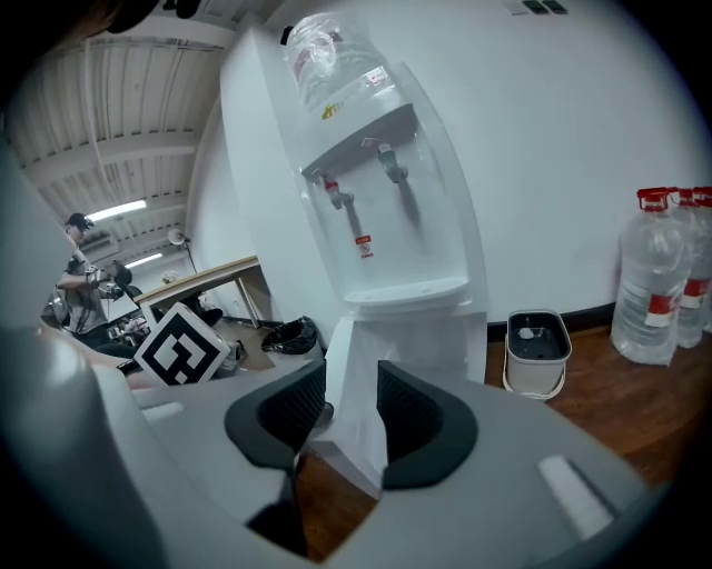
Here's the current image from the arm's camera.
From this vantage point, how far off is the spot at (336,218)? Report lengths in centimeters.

Approximately 32.7 centimeters.

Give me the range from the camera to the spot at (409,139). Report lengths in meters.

Close to 0.206 meters.

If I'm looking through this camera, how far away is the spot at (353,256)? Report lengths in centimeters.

Estimated at 34.1 centimeters.

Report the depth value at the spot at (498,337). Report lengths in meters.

Maybe 0.504 meters.

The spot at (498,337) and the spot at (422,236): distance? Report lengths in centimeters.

About 57.9 centimeters, straight-line.

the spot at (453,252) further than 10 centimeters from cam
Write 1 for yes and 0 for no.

1

